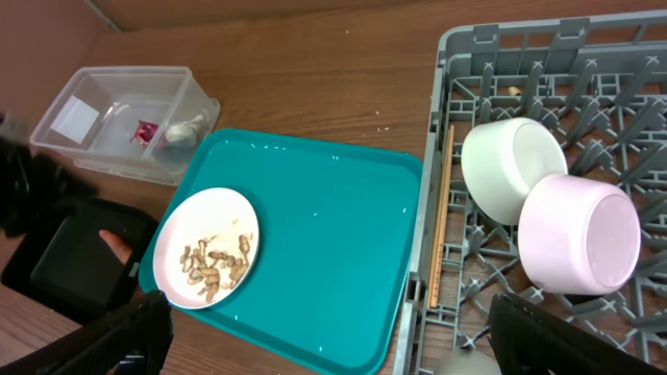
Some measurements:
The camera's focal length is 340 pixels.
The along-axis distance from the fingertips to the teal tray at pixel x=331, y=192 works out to thirty-eight centimetres.
